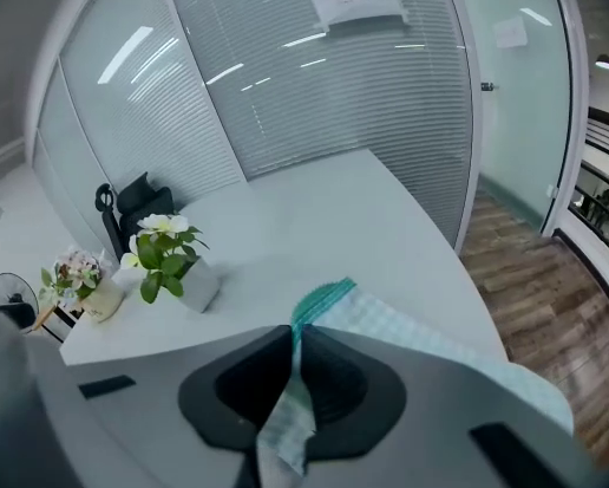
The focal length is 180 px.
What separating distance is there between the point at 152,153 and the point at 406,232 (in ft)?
3.94

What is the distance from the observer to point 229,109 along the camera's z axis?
614mm

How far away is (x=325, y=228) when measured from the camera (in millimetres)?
321

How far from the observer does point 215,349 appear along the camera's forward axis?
0.07 meters

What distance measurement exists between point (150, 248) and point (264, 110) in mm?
713

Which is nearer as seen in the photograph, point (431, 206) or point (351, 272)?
point (351, 272)

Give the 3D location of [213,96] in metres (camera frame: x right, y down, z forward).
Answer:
(-0.389, -0.637, 0.576)

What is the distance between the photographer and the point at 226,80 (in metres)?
0.54

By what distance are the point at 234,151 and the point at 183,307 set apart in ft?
2.38

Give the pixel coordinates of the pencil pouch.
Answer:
[416,340]

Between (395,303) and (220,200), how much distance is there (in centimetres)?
74.4

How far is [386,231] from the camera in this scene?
267mm

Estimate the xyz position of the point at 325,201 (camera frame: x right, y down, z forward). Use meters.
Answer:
(0.048, -0.098, 0.404)

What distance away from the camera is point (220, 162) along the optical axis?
758 millimetres

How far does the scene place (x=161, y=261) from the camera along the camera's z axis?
0.18 m

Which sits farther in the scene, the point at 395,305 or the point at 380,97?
the point at 380,97

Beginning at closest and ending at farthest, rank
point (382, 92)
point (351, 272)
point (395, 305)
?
point (395, 305) < point (351, 272) < point (382, 92)

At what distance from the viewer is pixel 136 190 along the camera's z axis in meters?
0.77
